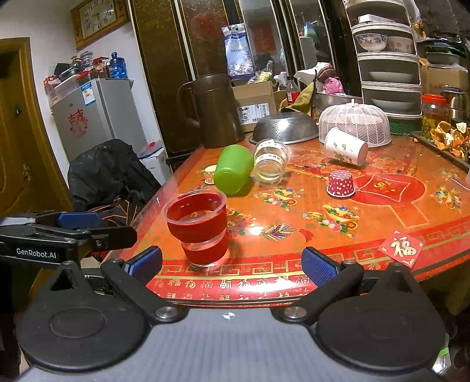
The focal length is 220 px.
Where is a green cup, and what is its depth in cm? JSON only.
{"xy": [234, 169], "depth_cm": 37.5}
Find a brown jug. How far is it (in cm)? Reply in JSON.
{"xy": [213, 93], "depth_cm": 67.1}
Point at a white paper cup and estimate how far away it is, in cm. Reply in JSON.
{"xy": [341, 146], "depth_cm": 39.1}
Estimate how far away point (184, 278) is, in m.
0.246
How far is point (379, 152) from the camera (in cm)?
44.0
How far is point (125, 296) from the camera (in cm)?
6.3
